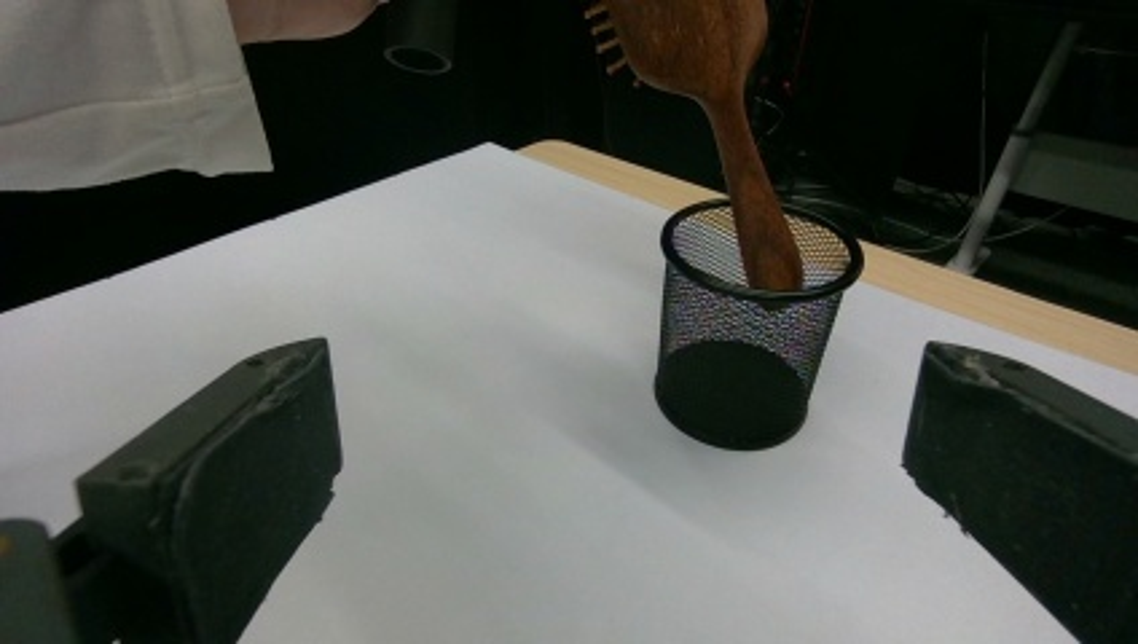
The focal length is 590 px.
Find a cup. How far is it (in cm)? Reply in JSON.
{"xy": [744, 336], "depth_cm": 25.1}
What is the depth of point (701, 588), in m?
0.236
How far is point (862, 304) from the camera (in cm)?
39.0
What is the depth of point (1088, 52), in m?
1.299
